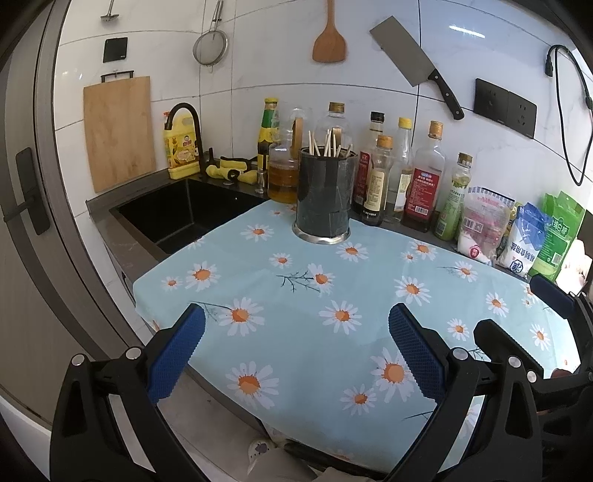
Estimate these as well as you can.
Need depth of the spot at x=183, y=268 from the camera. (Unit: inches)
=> The spot at x=183, y=268 sits about 14 inches away.
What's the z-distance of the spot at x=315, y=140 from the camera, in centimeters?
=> It's about 47 centimeters away.
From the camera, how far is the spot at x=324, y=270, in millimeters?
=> About 366 millimeters from the camera.
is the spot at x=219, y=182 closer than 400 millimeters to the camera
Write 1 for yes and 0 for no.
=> 0
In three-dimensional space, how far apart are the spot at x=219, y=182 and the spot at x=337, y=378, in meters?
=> They're about 0.68 meters apart.
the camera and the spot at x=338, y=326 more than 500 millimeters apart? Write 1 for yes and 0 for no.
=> 0
